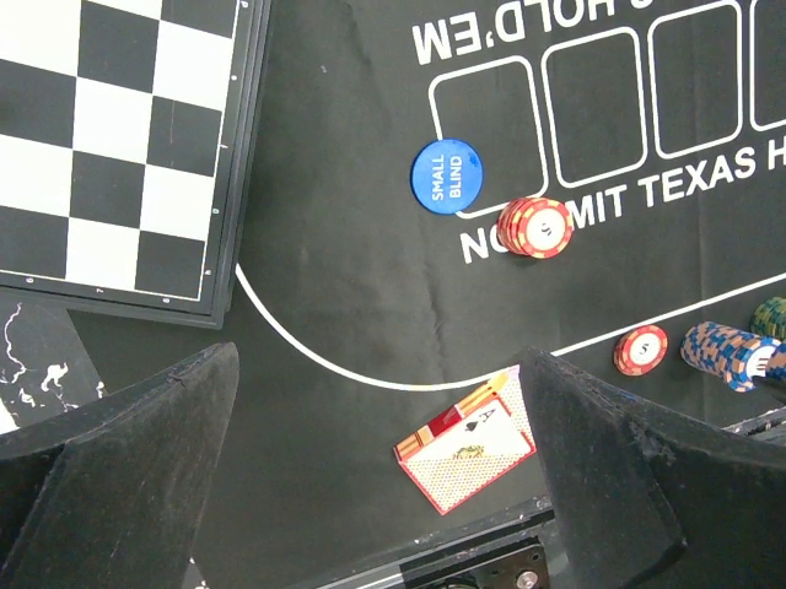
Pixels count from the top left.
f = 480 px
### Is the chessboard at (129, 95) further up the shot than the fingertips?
yes

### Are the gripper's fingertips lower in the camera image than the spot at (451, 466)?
no

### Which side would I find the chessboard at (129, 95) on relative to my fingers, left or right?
left

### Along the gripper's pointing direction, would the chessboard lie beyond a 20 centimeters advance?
no

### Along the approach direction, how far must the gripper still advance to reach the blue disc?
19 centimeters

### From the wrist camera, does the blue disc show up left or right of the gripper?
right

